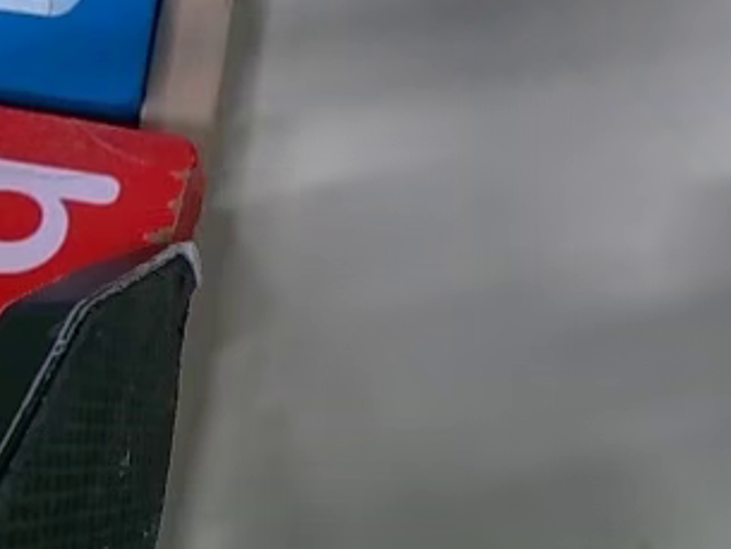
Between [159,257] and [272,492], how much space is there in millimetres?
43

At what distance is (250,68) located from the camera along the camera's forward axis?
0.14 meters

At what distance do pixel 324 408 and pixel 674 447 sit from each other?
0.164 ft

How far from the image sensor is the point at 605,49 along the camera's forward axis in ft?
0.49

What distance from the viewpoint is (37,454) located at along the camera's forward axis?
0.07m

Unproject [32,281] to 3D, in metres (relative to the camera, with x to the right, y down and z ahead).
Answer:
(-0.036, 0.001, 0.108)

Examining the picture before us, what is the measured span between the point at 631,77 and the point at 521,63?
0.02 m

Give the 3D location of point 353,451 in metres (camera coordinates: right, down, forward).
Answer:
(-0.001, 0.023, 0.127)

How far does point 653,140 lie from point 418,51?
0.129 feet

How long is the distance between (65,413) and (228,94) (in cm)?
7.2

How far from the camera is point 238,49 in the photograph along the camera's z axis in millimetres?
136

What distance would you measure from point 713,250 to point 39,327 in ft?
0.34

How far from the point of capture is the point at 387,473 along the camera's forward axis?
0.417ft

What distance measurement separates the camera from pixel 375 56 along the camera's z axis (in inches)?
5.57

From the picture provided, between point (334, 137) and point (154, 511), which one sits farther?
point (334, 137)

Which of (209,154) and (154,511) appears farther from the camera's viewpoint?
(209,154)

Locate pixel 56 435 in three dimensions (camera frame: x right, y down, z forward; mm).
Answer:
(-22, 11, 70)

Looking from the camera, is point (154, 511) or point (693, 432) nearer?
point (154, 511)

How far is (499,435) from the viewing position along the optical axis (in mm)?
131

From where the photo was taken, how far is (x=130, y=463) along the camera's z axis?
0.08 metres

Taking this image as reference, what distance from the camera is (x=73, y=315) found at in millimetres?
75
